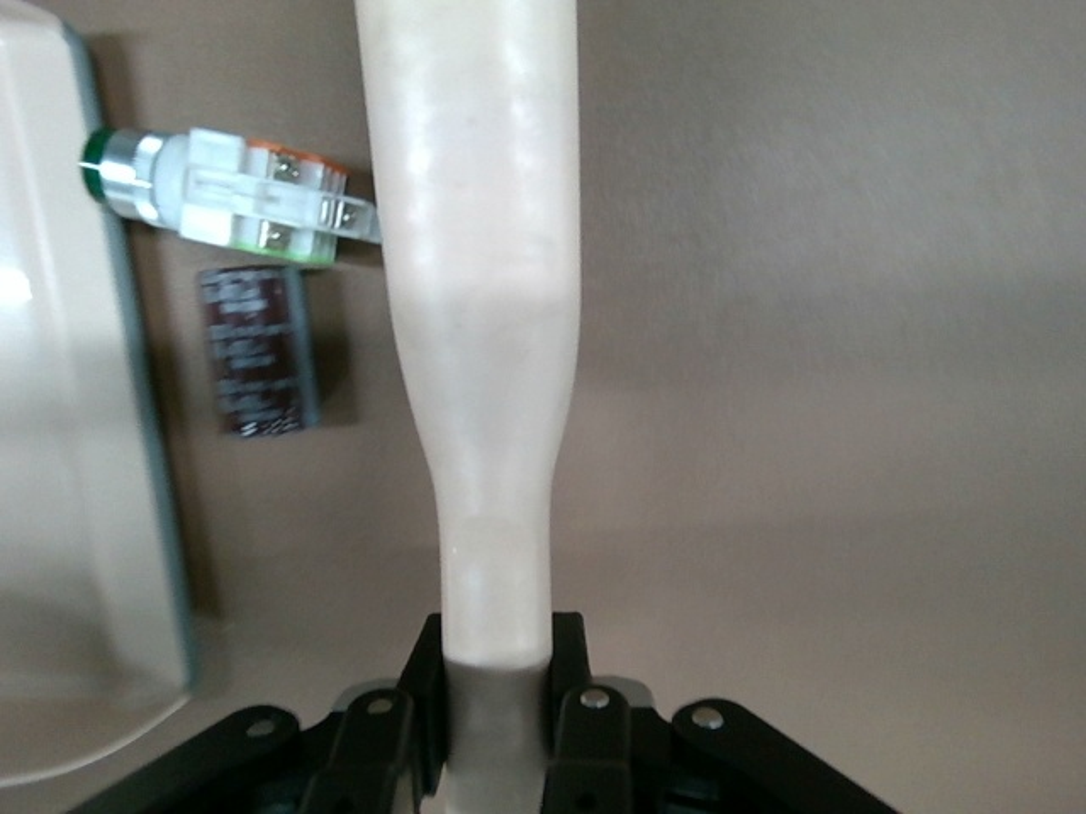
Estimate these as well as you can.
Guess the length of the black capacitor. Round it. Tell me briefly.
The longest side of the black capacitor is approximately 5 cm.

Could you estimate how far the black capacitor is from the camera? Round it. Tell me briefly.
In this image, the depth of the black capacitor is roughly 20 cm.

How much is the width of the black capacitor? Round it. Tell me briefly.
The width across the black capacitor works out to 3 cm.

